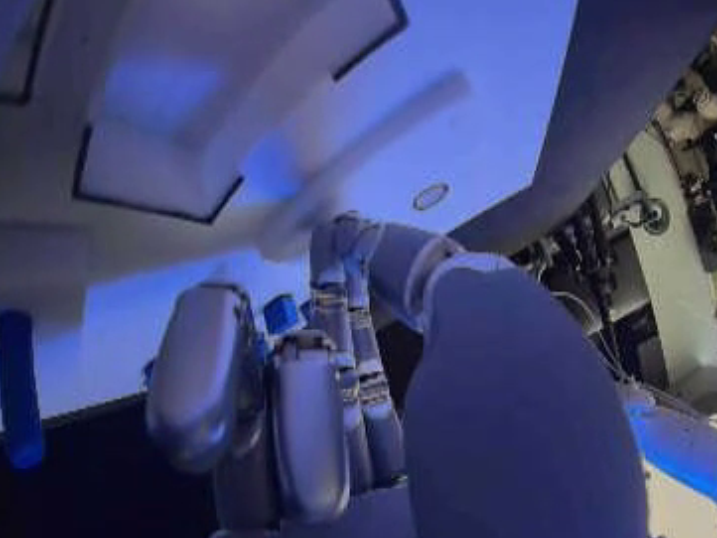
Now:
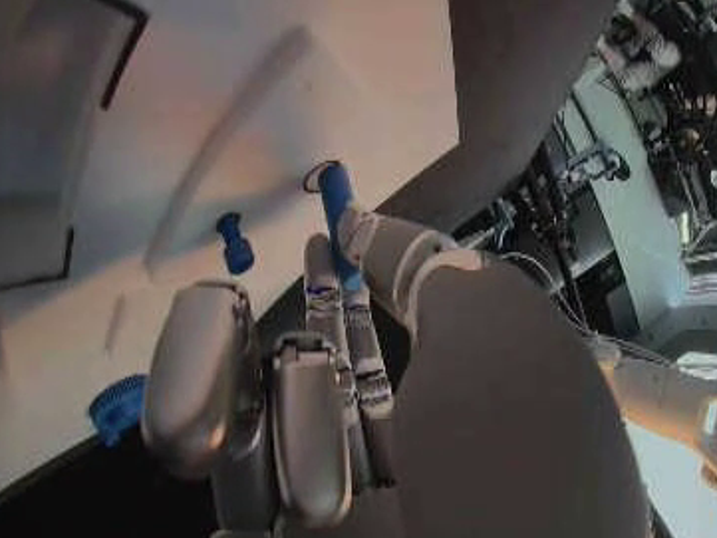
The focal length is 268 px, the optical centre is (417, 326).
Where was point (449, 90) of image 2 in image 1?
[539, 140]
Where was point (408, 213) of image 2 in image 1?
[472, 240]
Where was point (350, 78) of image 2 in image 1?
[478, 120]
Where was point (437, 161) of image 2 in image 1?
[510, 198]
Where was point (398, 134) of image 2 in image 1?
[492, 170]
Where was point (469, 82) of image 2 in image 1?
[554, 135]
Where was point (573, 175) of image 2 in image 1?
[614, 221]
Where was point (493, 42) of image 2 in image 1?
[579, 105]
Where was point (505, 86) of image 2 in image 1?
[578, 140]
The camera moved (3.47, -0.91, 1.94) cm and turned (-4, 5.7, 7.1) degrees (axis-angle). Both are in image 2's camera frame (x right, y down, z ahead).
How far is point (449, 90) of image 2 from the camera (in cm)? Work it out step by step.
Match in image 1: (539, 140)
Lens distortion: too large to triangulate
Depth ≈ 13.7 cm
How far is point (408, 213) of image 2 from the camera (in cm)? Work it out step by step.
Match in image 1: (472, 240)
Lens distortion: too large to triangulate
Depth ≈ 30.3 cm
